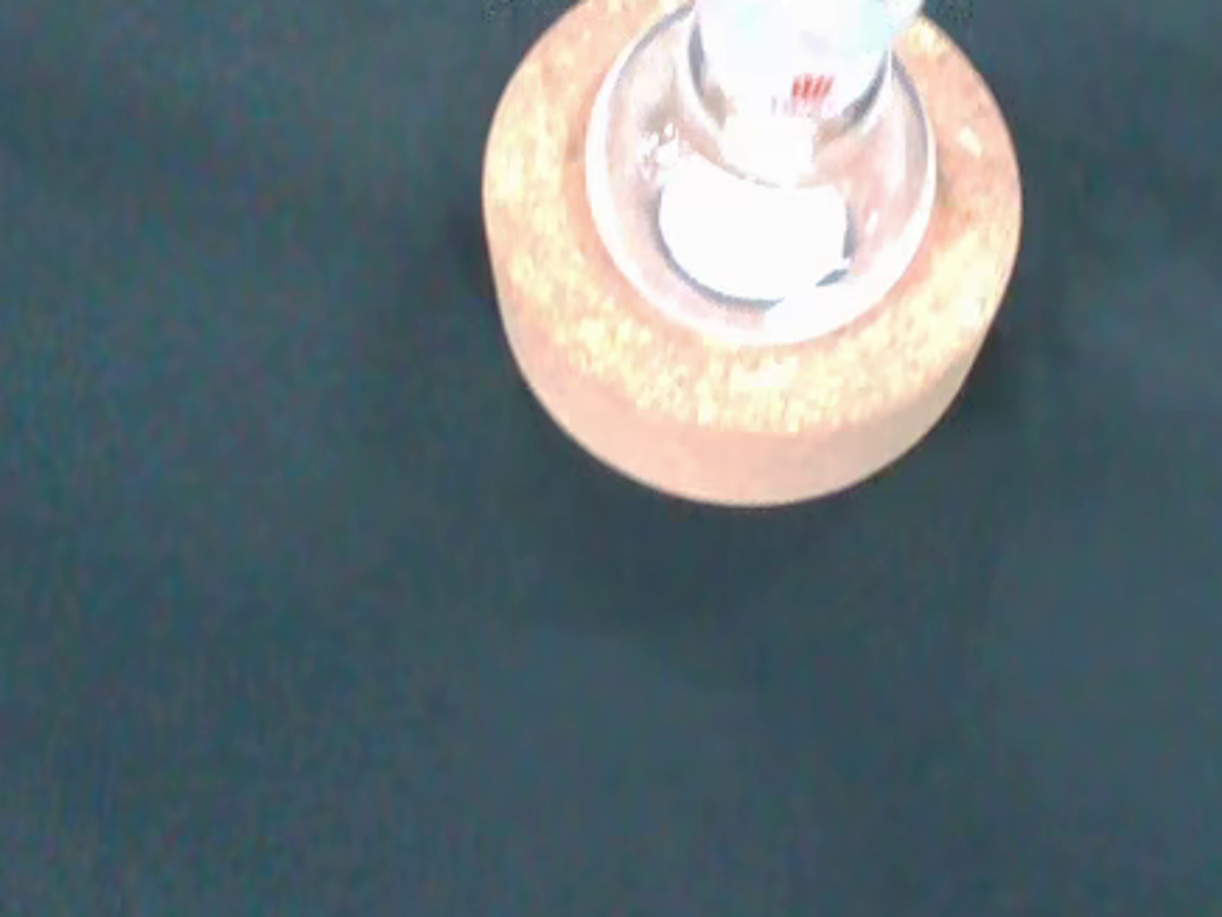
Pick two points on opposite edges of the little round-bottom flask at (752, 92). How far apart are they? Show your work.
Real size ≈ 4.5 cm
Edge pixels: (601, 92), (915, 92)
Apparent size = 915 - 601 = 314 px
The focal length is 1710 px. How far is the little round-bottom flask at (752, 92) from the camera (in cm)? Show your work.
Depth = focal length × real size / apparent size = 1710 × 4.5 / 314 = 24.5 cm
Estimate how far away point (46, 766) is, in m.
0.237
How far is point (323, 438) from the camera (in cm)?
25.8
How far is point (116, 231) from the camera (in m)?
0.265
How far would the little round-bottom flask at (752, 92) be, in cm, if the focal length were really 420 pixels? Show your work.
Depth = focal length × real size / apparent size = 420 × 4.5 / 314 = 6.0 cm
